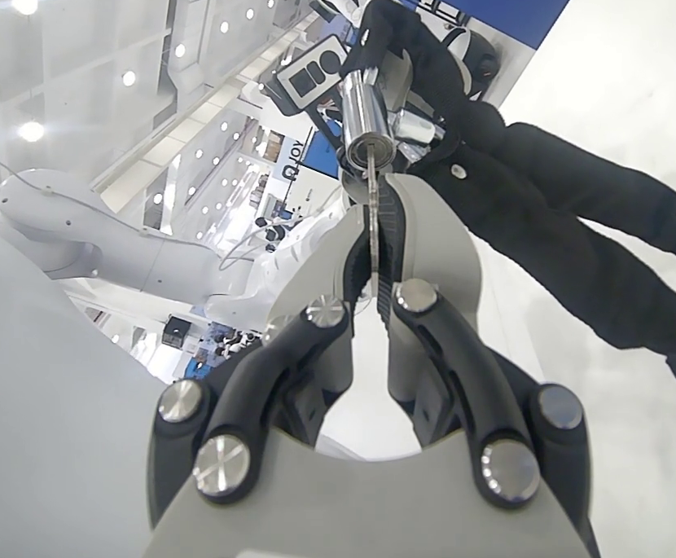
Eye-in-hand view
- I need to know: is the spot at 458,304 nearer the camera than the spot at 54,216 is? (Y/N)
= Y
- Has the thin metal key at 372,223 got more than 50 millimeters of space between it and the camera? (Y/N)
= Y
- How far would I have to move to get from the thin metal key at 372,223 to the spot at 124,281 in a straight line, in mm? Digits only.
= 526
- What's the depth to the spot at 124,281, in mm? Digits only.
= 543
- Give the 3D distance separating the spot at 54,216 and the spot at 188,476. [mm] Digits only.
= 538
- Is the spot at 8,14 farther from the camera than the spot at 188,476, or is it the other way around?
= spot at 8,14
